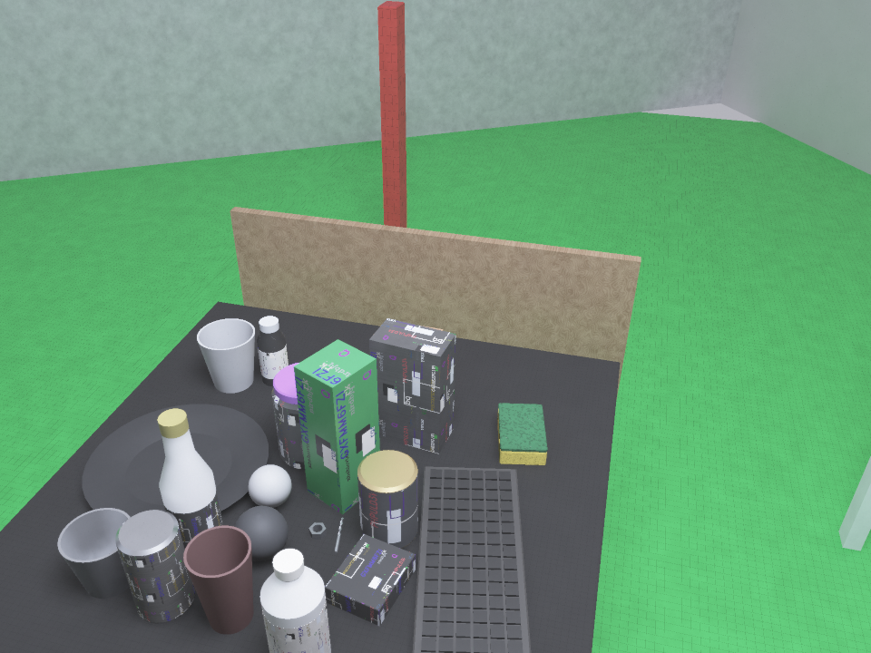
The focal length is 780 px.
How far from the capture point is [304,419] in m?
0.987

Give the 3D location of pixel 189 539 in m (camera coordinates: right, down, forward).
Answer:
(-0.286, 0.247, 0.901)

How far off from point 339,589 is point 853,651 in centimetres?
147.6

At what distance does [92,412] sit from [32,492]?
359 millimetres

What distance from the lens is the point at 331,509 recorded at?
1039 millimetres

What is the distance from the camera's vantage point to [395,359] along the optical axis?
106.8 cm

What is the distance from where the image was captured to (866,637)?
6.002 ft

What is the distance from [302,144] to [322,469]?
3727mm

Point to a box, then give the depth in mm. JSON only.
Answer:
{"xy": [415, 384], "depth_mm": 1077}

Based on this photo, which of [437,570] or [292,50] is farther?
[292,50]

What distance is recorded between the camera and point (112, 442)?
3.689 feet

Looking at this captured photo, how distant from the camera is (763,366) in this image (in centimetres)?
273.3

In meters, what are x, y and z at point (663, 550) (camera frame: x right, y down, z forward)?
(0.601, 0.589, 2.042)

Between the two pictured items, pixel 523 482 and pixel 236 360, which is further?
pixel 236 360

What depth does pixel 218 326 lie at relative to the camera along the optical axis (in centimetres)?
125.3

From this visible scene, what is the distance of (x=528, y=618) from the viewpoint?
886mm

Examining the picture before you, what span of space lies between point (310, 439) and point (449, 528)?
211mm

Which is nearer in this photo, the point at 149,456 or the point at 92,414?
the point at 149,456
